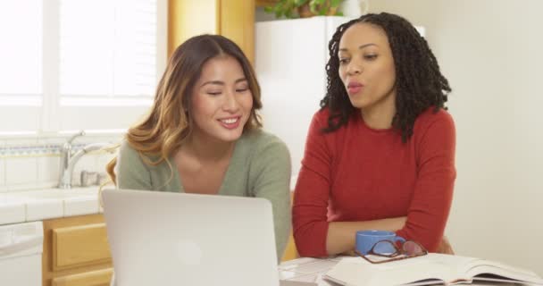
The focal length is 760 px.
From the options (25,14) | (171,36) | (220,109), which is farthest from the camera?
(171,36)

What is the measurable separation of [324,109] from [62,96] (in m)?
1.67

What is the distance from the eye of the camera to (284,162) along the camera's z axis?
6.35 feet

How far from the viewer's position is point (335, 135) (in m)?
2.09

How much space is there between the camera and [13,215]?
2662mm

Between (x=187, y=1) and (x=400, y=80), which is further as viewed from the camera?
(x=187, y=1)

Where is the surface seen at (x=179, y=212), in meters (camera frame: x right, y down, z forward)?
(-0.15, 0.11, 1.24)

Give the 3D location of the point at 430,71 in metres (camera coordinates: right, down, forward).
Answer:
(0.44, -0.20, 2.10)

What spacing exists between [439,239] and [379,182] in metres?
0.21

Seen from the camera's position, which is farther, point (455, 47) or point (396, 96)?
point (455, 47)

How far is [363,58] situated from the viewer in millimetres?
1995

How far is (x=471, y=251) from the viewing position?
3932 millimetres

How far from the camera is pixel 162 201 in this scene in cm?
125

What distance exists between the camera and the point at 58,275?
2.81 metres

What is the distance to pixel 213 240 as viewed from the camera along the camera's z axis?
124 centimetres

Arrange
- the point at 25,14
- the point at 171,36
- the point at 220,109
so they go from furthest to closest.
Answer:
the point at 171,36 → the point at 25,14 → the point at 220,109

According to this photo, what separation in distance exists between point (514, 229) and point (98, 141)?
208cm

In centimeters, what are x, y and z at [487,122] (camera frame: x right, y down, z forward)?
(110, -10, 386)

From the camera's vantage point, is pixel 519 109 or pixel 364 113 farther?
pixel 519 109

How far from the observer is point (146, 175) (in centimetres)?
194

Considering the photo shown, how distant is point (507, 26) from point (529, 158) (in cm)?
67

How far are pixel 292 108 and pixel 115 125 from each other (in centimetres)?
88

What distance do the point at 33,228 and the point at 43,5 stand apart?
114 cm
